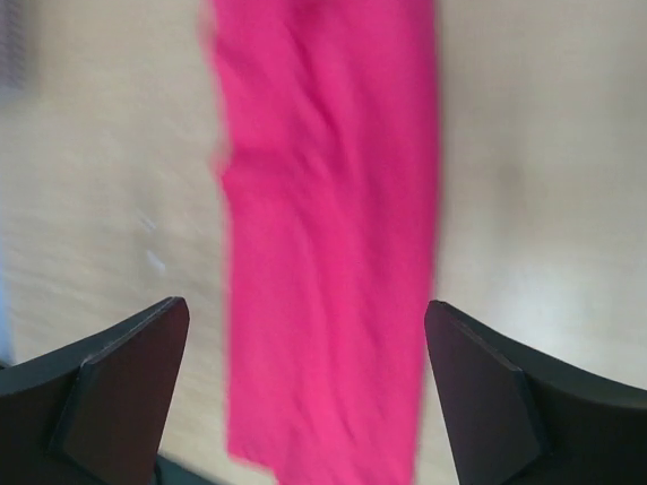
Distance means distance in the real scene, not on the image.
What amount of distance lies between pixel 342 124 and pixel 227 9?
0.465ft

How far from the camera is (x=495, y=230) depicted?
10.90 inches

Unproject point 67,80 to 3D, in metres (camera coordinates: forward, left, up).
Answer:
(0.483, 0.284, 0.179)

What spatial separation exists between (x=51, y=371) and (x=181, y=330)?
6.1 cm

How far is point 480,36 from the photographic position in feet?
0.878

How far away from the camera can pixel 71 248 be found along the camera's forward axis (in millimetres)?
524

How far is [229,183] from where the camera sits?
0.375 metres

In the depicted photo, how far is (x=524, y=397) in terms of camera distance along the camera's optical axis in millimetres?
81

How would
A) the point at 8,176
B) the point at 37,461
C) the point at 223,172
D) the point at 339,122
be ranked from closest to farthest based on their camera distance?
the point at 37,461
the point at 339,122
the point at 223,172
the point at 8,176

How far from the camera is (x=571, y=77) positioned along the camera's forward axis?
0.809ft

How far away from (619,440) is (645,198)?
22.9 centimetres

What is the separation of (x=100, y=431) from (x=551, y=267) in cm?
25.3

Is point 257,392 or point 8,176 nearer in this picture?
point 257,392

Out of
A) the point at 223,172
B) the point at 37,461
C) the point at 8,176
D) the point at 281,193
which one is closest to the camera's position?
the point at 37,461

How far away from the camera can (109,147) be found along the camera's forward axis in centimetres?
46.1

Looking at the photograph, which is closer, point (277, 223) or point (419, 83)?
point (419, 83)

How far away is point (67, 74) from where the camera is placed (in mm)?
481

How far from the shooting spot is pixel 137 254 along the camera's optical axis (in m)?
0.461

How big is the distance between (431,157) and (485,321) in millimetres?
111

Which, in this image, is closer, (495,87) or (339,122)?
(495,87)

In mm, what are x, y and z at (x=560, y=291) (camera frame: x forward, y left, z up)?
(263, -140, -29)

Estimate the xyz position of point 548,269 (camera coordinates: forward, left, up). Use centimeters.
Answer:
(26.5, -13.3, -1.6)

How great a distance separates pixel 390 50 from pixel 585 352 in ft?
0.721
